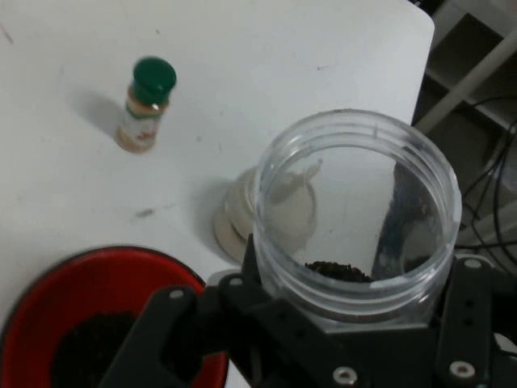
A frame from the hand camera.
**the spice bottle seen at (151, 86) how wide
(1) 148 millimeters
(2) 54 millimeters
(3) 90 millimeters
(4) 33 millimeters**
(4)

